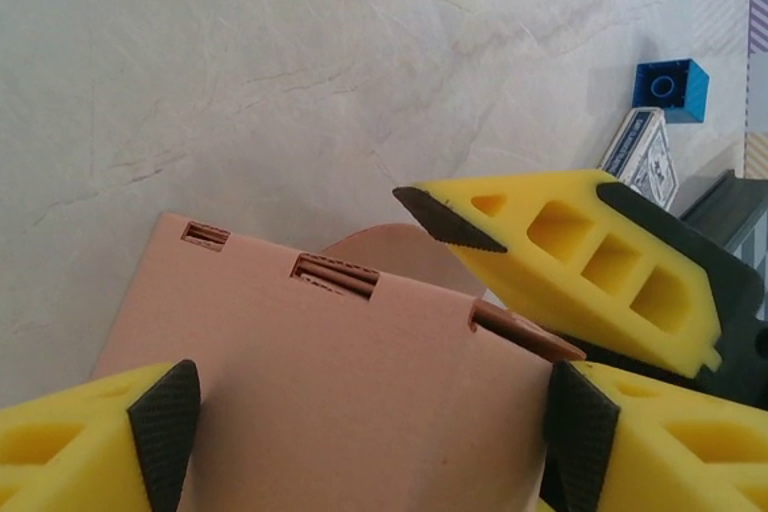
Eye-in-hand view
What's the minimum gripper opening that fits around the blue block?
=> Something like 4.4 cm.
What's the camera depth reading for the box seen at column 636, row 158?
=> Depth: 30.4 cm.
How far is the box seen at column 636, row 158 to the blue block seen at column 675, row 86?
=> About 6.0 cm.
